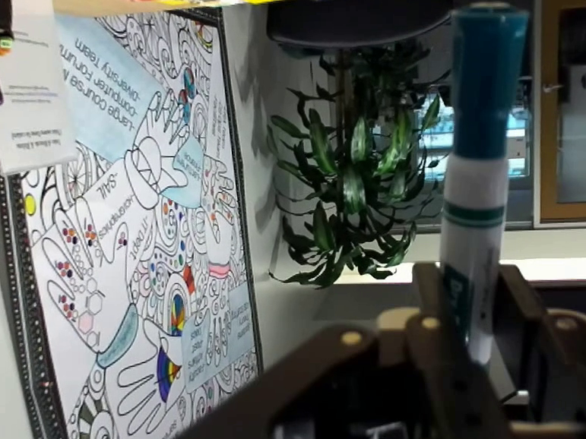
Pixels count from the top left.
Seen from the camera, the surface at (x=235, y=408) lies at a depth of 10 centimetres.
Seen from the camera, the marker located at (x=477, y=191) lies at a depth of 14 centimetres.
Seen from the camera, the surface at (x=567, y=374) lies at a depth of 10 centimetres.
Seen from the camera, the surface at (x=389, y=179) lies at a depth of 237 centimetres.
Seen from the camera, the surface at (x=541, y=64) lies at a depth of 448 centimetres.
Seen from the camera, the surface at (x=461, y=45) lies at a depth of 12 centimetres.
